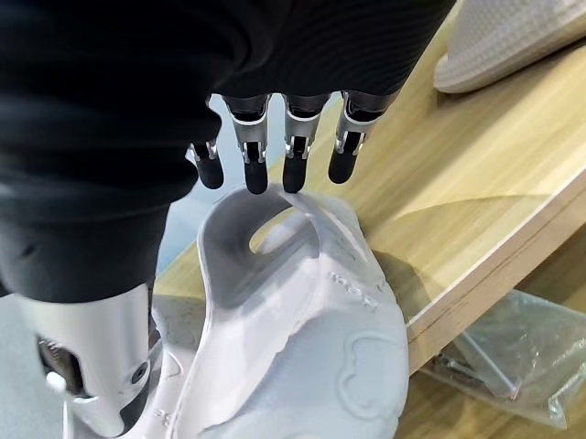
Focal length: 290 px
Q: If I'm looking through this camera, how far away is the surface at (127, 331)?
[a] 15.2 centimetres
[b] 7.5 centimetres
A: b
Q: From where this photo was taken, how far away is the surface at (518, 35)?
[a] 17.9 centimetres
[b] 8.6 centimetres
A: a
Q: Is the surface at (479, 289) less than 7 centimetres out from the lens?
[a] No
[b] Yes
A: a
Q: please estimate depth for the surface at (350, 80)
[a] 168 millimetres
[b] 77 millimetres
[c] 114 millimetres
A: b
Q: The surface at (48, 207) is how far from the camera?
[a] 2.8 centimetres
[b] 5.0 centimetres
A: b
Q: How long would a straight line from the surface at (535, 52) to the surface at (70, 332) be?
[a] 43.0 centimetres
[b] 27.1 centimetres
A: b
